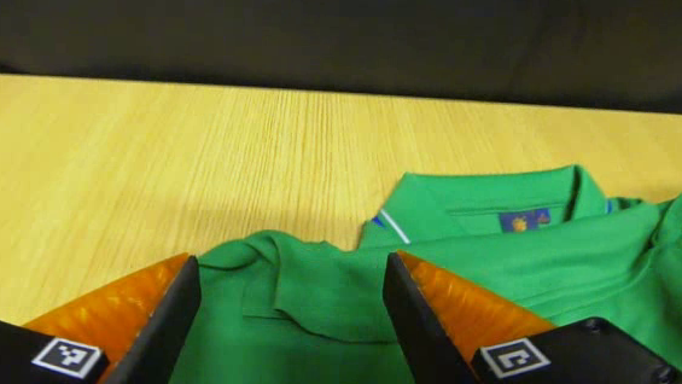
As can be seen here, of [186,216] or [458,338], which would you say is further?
[186,216]

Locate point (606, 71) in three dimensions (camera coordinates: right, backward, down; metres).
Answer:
(0.266, -0.297, -0.114)

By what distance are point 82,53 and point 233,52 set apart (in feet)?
0.451

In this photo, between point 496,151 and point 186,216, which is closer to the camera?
point 186,216

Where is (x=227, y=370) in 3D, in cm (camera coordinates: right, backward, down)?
(-4.7, -15.2, 9.4)

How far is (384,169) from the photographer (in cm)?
24.9

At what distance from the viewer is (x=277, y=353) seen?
161 millimetres

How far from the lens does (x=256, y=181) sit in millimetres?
233

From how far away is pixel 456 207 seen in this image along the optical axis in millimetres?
225

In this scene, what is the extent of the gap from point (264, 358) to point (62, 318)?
0.096 metres

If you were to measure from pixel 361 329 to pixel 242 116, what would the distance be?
7.26 inches

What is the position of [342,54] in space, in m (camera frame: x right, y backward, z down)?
(0.002, -0.276, -0.117)

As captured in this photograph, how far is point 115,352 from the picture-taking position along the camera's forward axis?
0.256 feet

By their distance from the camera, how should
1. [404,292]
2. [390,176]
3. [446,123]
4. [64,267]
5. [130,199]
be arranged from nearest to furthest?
1. [404,292]
2. [64,267]
3. [130,199]
4. [390,176]
5. [446,123]

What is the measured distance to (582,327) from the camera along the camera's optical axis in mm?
83

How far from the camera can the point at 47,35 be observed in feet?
0.755

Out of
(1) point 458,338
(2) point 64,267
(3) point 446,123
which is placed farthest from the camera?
(3) point 446,123

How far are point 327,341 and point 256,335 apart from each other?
3.2 cm

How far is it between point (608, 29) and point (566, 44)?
5.0cm

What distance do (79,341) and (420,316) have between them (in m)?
0.096

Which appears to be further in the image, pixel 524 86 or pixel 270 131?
pixel 524 86

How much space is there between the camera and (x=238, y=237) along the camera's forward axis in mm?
206

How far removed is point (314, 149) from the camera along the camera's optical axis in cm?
25.5
